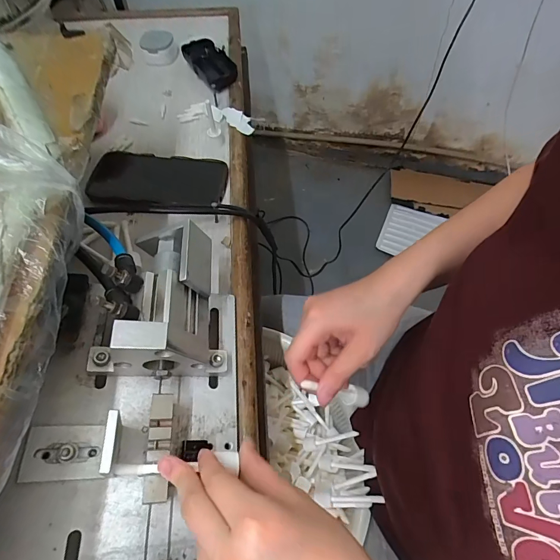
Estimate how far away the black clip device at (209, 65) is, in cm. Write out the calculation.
Edges: (191, 41), (230, 86)
Actual size ~ 9.4 cm
Size in the image = sqrt((230 - 191)**2 + (86 - 41)**2) = 60 px
Focal length ~ 360 px
Distance from the camera = focal length * actual size / size in the image = 360 * 9.4 / 60 = 56.4 cm
